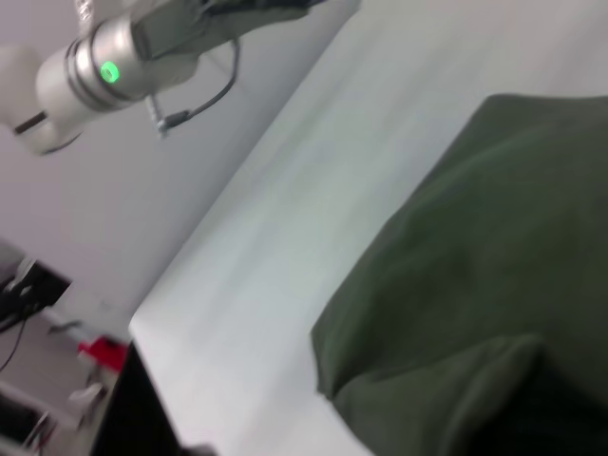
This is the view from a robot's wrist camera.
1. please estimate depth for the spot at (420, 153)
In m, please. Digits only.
0.492
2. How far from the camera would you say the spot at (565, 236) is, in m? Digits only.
0.262
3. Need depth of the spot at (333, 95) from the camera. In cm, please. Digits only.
76.5
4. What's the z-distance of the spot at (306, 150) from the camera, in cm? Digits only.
72.0
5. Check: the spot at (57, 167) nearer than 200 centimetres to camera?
Yes
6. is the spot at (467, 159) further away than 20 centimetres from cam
Yes
